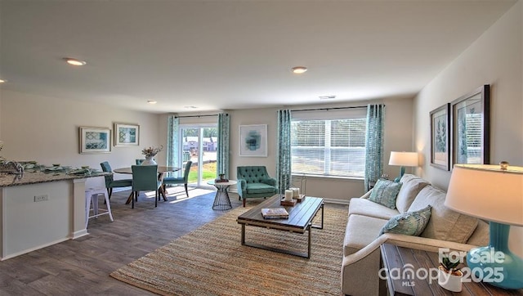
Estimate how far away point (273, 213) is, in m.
2.930
